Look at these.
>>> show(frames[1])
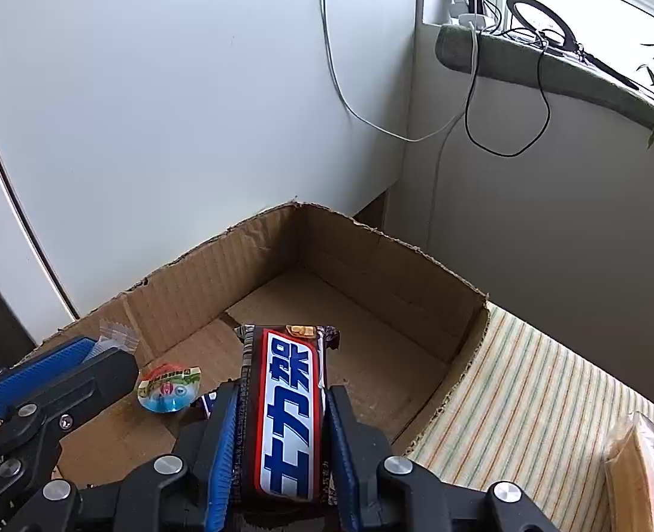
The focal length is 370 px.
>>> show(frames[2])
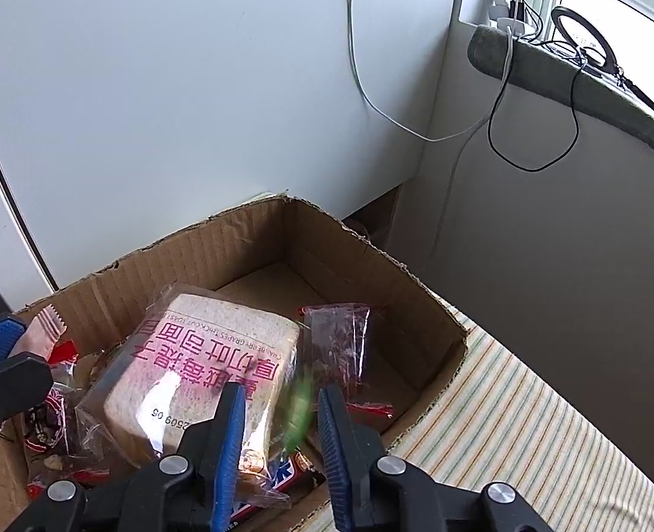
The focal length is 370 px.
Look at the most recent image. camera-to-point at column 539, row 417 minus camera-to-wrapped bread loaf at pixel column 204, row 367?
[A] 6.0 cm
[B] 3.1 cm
[A]
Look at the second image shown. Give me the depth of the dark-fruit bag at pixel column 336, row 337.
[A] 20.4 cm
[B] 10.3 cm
[A]
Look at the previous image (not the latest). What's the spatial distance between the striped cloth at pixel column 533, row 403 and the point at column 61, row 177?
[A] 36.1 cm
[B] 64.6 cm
[A]
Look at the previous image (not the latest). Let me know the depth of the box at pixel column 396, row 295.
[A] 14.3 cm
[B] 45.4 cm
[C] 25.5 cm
[C]
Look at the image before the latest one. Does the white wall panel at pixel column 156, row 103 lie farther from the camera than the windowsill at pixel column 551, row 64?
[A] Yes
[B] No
[B]
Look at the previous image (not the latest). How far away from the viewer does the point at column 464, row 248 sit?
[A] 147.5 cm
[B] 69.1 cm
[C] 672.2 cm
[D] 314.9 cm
[B]
